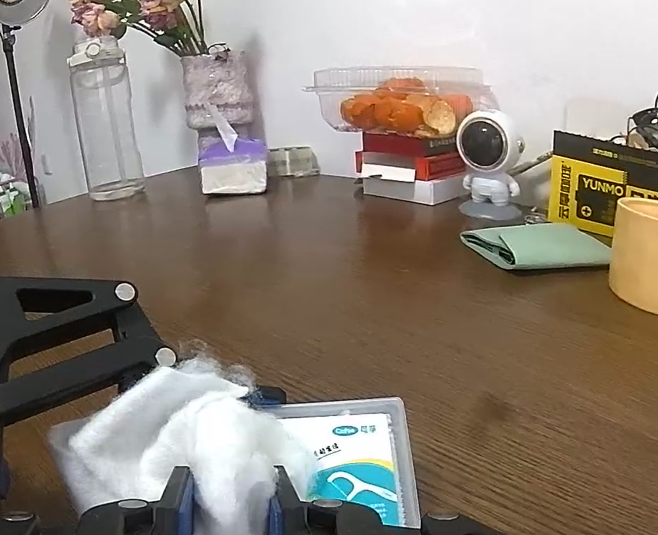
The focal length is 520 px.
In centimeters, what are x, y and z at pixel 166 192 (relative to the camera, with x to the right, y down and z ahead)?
(-27.5, -13.4, 88.3)

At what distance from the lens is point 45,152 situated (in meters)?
1.815

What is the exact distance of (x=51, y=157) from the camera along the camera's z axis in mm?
1795

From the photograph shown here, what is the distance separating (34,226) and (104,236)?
0.200 metres

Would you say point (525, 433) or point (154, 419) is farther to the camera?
point (525, 433)

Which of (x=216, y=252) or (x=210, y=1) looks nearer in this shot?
(x=216, y=252)

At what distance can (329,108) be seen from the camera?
743 millimetres

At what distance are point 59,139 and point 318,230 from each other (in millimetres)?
1523

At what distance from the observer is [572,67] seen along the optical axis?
61.5 cm

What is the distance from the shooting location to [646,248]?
0.377 meters

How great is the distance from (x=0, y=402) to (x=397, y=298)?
319 millimetres

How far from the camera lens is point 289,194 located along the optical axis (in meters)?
0.797

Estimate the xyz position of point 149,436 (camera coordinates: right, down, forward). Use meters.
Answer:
(-0.050, 0.047, 0.137)

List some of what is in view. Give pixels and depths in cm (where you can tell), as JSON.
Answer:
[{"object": "clear bottle", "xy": [105, 125]}, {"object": "folded green cloth", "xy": [535, 246], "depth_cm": 47.4}, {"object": "white fluffy cloth", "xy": [194, 438], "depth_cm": 13.1}, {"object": "small clear plastic container", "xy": [368, 463]}]

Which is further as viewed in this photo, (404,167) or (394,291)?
(404,167)

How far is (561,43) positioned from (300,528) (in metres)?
0.706

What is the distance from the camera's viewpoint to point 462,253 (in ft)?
1.695

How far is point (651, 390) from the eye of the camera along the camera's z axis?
28.3 centimetres
